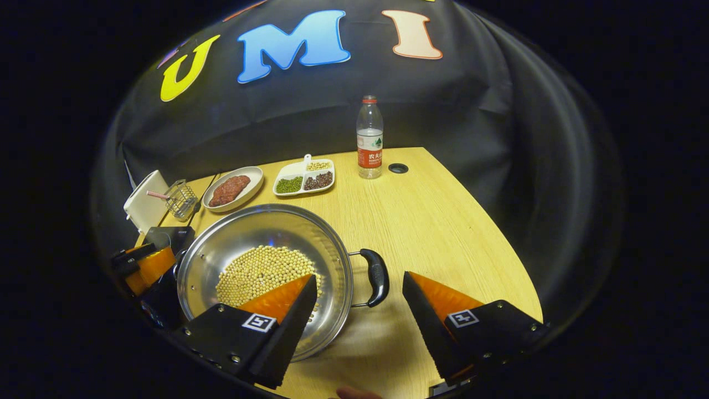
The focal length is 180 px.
point x=307, y=223 or point x=251, y=167 in front: point x=307, y=223
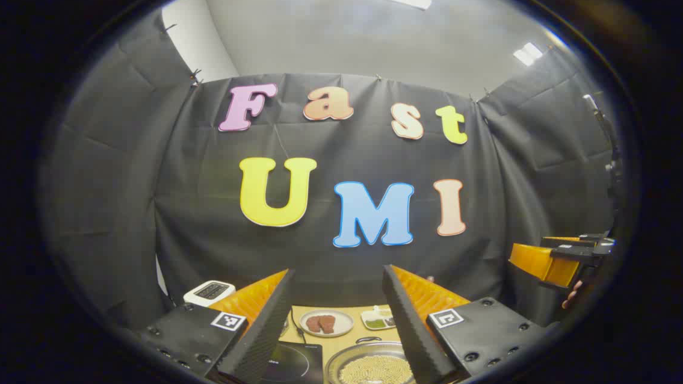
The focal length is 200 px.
point x=274, y=55 or point x=291, y=146 in front: point x=291, y=146
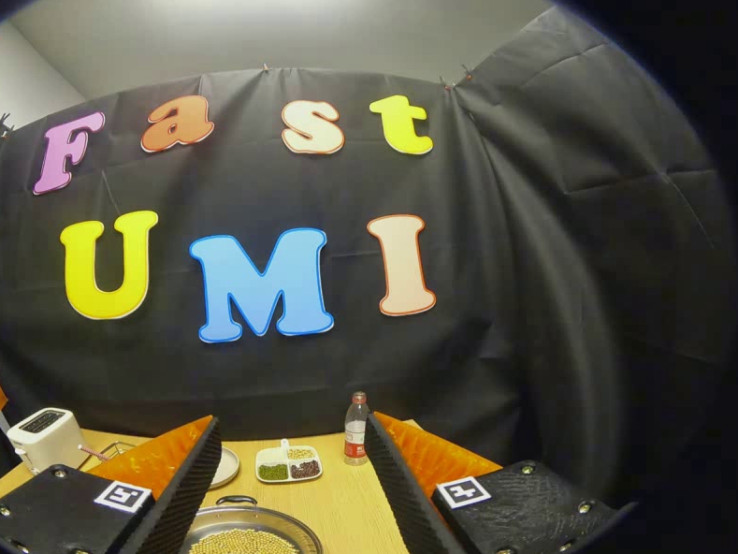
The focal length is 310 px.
point x=162, y=403 or point x=311, y=73 in front: point x=162, y=403
